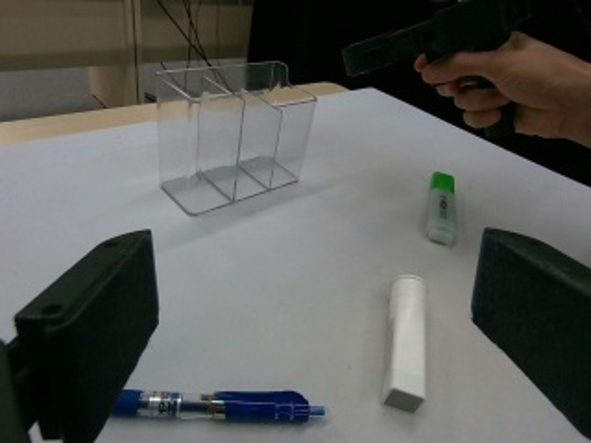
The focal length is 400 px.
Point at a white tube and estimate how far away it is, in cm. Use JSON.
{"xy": [407, 342], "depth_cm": 23.5}
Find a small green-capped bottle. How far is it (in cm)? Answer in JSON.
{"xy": [442, 209], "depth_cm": 37.6}
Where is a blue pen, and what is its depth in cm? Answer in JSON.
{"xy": [215, 405], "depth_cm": 20.1}
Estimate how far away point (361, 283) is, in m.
0.300
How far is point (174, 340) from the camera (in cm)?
23.6
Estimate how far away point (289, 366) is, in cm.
23.4
